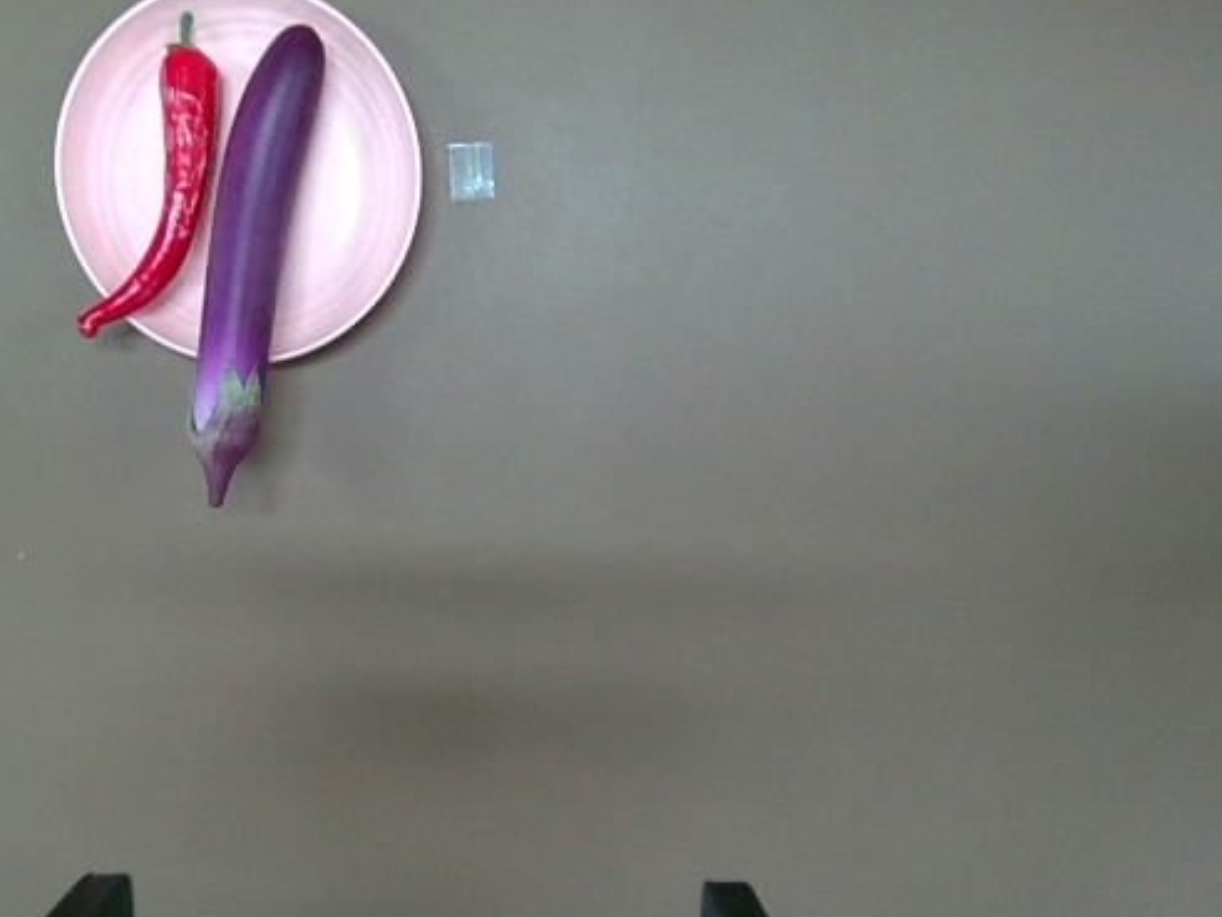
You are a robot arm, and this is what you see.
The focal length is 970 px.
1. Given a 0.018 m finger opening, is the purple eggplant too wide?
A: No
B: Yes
B
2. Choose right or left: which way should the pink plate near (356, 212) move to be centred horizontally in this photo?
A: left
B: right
B
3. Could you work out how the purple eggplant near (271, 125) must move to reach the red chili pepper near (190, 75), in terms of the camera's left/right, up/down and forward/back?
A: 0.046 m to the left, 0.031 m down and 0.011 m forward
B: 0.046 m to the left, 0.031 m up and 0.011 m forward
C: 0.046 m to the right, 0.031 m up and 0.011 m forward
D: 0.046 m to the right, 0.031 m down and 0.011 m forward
B
